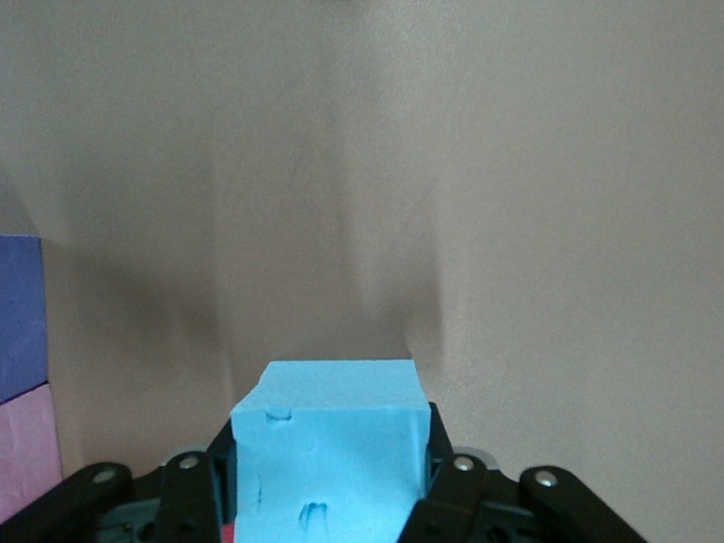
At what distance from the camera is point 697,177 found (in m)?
0.178

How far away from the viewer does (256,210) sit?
174 millimetres

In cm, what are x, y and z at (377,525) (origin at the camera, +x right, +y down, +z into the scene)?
(0.3, 7.2, 12.6)

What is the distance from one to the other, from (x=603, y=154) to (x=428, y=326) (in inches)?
3.92

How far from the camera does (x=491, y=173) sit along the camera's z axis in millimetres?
176

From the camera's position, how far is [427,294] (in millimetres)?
179

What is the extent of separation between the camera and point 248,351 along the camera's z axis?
179mm

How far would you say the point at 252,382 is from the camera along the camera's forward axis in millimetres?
180

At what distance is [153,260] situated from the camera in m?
0.175

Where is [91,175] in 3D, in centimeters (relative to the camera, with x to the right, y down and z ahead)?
(-10.8, -4.0, 17.2)

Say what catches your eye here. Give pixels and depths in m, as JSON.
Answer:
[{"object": "purple cube", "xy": [17, 318], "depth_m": 0.161}]

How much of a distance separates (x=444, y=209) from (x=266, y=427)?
10.5cm

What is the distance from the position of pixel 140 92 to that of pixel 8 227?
7.5 centimetres

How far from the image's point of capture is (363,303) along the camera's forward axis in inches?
7.03

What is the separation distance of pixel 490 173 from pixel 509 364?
0.259 feet
